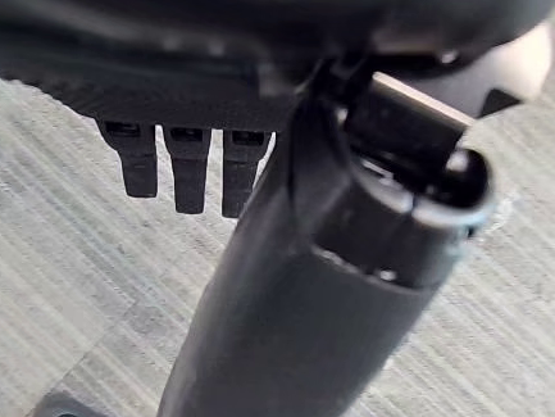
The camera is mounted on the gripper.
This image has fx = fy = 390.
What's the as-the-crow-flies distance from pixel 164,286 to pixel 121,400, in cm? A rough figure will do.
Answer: 18
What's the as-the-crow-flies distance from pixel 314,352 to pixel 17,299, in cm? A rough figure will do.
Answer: 67
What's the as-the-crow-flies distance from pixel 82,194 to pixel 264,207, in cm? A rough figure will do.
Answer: 66
